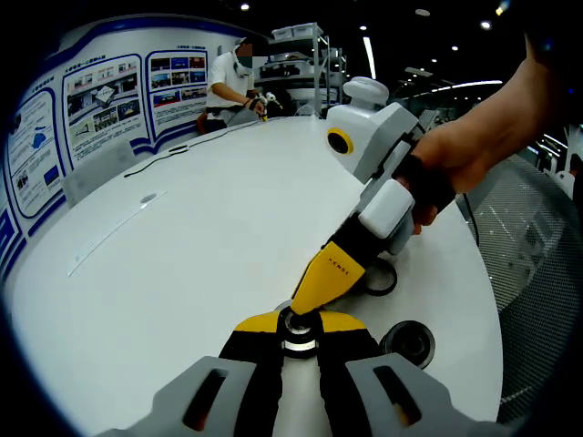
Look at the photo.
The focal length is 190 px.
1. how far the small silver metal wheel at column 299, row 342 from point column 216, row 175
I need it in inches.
15.3 inches
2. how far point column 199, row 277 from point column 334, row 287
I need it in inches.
5.4 inches
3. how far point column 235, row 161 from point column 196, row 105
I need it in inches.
90.1 inches
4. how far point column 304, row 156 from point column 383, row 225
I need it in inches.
16.3 inches
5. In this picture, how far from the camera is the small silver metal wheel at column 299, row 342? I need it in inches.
4.2 inches
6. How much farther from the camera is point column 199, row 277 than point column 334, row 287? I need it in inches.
2.5 inches
